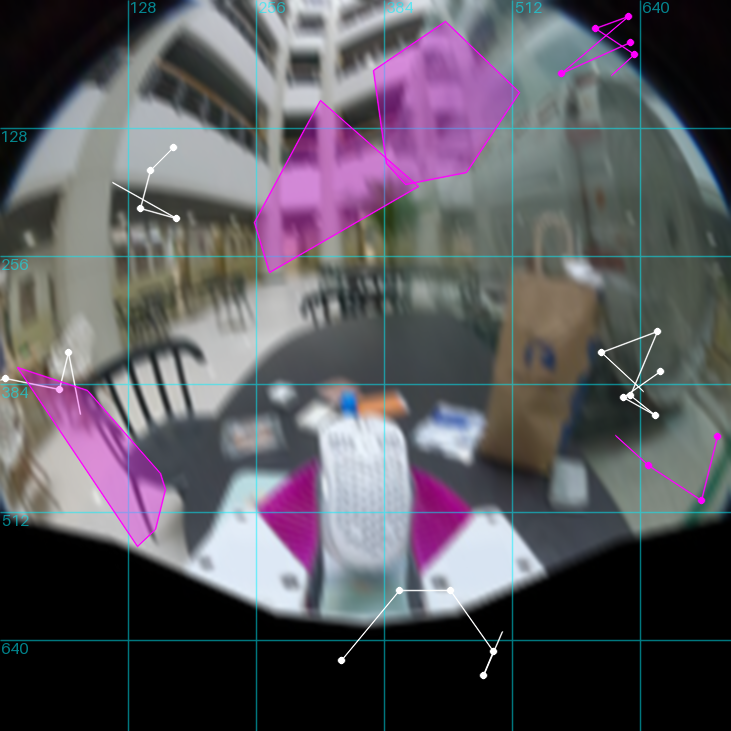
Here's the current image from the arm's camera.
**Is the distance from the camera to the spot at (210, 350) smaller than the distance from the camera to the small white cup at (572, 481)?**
No

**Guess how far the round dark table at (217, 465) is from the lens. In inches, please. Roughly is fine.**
16

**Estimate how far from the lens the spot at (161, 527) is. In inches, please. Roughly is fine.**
38

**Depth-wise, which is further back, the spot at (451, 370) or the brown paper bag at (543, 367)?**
spot at (451, 370)

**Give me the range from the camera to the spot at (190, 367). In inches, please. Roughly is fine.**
106

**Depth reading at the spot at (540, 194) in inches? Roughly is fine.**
43

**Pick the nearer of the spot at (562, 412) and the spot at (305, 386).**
spot at (562, 412)

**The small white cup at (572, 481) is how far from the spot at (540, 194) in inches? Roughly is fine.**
57

